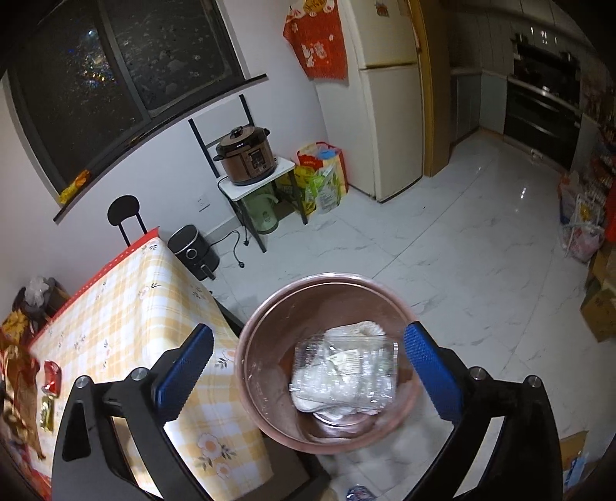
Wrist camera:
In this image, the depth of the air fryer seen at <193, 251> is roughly one hundred twenty-nine centimetres.
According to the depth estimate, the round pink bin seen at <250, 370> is thirty-one centimetres from the camera.
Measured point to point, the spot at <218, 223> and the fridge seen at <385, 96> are one hundred thirty-six centimetres apart.
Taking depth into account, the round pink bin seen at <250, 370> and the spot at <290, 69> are one hundred sixty-seven centimetres apart.
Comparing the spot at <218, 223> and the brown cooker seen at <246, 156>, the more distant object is the spot at <218, 223>.
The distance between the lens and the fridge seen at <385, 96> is ninety-nine centimetres.
